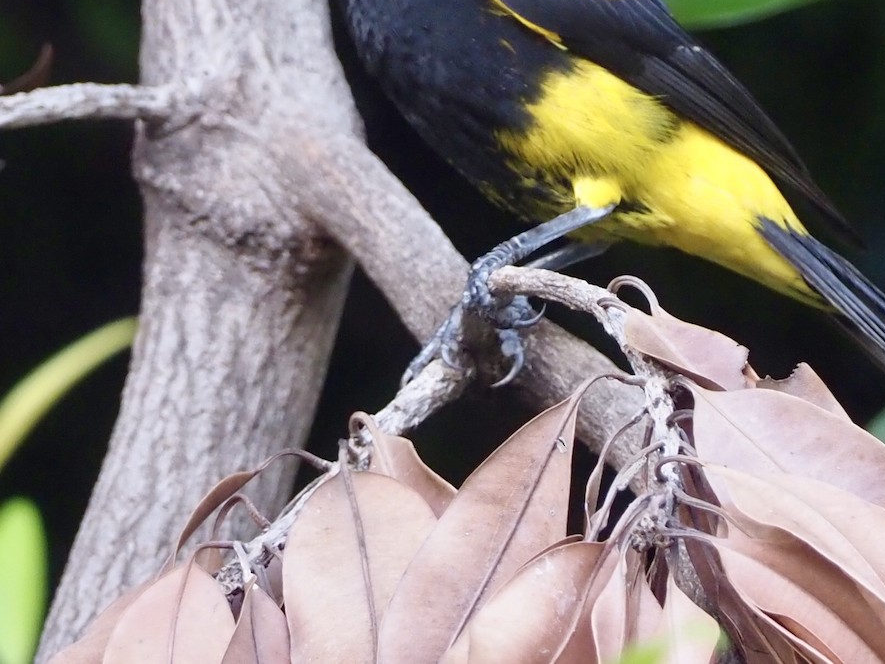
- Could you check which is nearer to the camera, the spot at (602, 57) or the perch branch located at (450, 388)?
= perch branch located at (450, 388)
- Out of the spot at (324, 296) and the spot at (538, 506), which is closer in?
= spot at (538, 506)
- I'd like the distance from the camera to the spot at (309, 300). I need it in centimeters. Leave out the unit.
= 48.1
